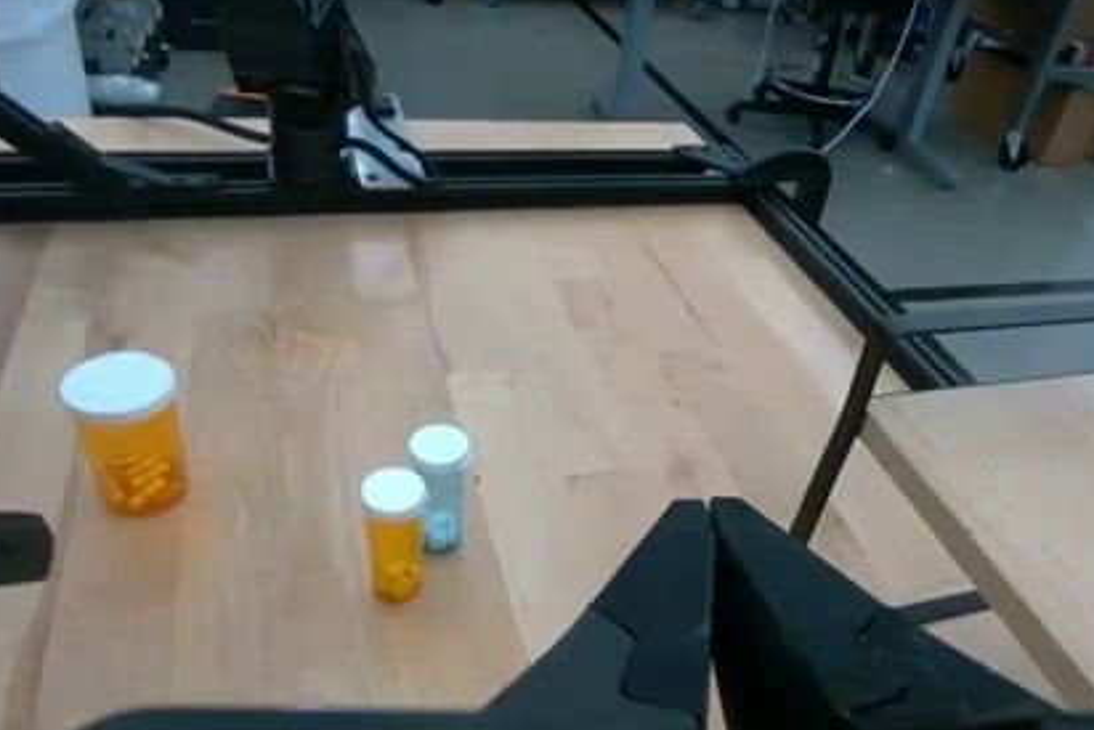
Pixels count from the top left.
Query: Would the white cap located at (118, 388) be right of centre in a horizontally flipped copy of this image?
Result: yes
Query: Approaching the white cap located at (118, 388) to sweep it apart from the white-capped blue-banded bottle located at (442, 441): come at it from the right or left, in camera terms?
Result: right
